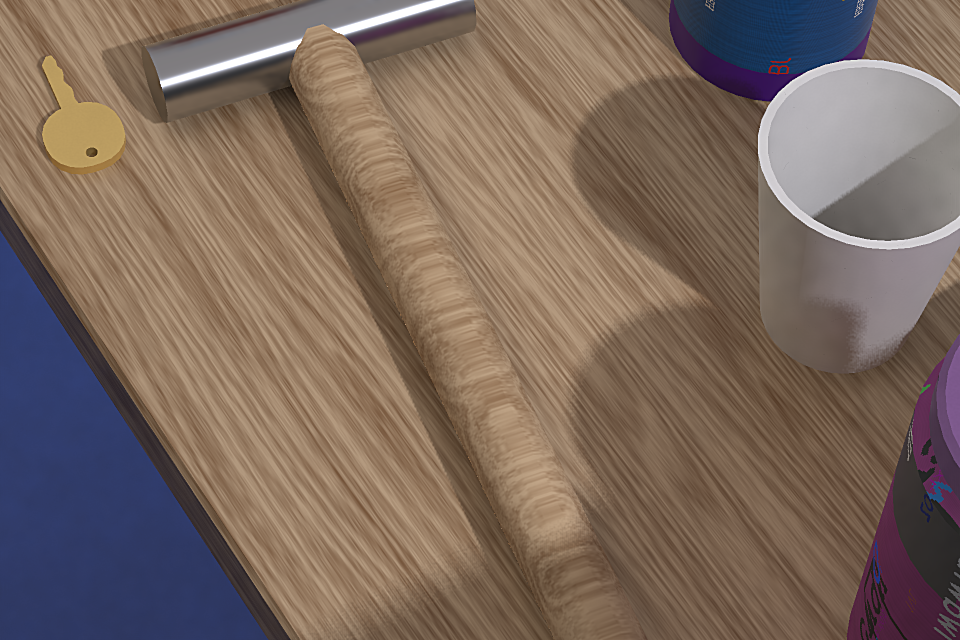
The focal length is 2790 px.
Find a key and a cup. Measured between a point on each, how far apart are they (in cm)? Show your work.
Key: at (80, 129), depth ~ 92.4 cm
Cup: at (859, 183), depth ~ 88.5 cm
Gap across the image ~ 25.4 cm
Depth gap = 92.4 - 88.5 = 3.9 cm
Straight-line distance = sqrt(gap across the image**2 + depth gap**2) = sqrt(25.4**2 + 3.9**2) = 25.7 cm
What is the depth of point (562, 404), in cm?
87.5
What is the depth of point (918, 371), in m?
0.887
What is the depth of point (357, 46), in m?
0.929
